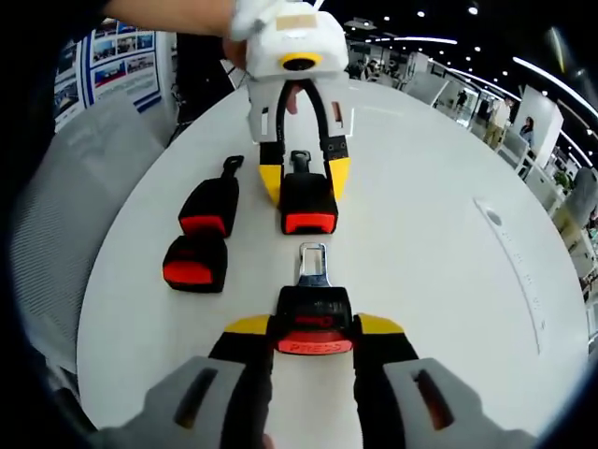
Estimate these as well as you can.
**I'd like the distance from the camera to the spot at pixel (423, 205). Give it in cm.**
The spot at pixel (423, 205) sits about 22.4 centimeters away.

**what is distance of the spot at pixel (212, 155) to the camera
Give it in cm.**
The depth is 28.5 centimeters.

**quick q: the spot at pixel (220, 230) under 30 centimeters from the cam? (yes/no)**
yes

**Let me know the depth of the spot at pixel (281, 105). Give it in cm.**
It's 15.9 centimeters away.

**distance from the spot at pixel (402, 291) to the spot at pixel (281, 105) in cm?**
Estimated: 19.9 centimeters.

